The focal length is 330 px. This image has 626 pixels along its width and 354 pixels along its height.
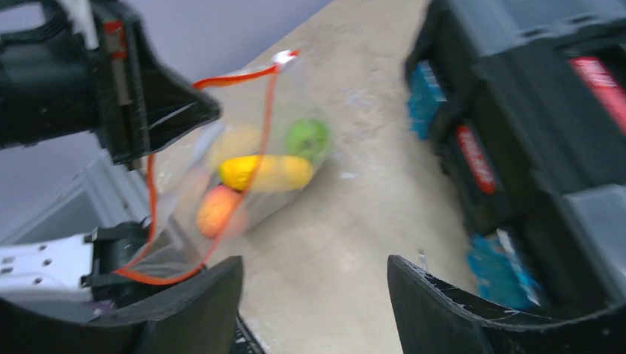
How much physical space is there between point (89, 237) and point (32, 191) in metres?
0.332

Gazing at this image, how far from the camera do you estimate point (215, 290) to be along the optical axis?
0.337ft

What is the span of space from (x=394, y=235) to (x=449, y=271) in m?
0.084

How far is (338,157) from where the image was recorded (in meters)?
0.523

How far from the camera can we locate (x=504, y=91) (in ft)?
0.932

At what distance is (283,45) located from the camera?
659mm

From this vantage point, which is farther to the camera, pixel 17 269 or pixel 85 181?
pixel 85 181

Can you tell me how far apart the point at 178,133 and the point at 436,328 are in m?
0.237

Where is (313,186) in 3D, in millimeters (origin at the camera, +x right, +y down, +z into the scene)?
(1, 15, 509)

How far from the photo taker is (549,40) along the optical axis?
0.296 m

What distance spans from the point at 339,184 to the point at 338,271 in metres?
0.131

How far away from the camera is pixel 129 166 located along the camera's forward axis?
21.5 cm

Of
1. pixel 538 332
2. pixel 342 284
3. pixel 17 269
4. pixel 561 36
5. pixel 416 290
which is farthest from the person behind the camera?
pixel 342 284

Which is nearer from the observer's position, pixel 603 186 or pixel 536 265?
pixel 603 186

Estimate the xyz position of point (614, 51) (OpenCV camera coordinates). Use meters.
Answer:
(0.269, -0.112, 0.284)

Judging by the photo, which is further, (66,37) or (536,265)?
(536,265)

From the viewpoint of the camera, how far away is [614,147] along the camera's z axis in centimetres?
24.3

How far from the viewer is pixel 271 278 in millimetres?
460

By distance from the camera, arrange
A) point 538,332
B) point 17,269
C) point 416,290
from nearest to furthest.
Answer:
point 538,332
point 416,290
point 17,269

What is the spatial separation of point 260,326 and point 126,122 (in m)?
0.329

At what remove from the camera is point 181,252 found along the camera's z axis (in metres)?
0.488

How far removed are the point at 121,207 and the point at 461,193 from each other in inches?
20.97

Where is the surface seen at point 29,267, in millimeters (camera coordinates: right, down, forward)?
(-283, 91, 324)
